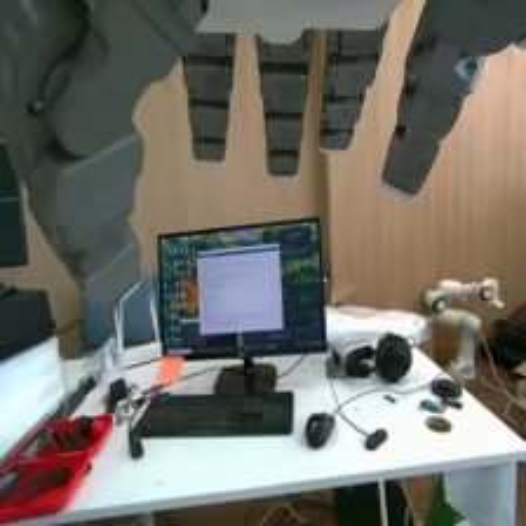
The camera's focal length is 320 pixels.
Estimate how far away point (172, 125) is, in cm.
269.5
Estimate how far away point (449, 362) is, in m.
2.858
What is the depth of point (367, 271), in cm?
262.2
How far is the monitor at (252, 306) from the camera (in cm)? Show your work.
True size ≈ 54.3 cm
Edge pixels: (160, 312), (321, 302)
Size in pixels = √((321 - 160)² + (312 - 302)²) = 161 px
Depth = focal length · true size / size in pixels = 320 · 54.3 / 161 = 107.9 cm
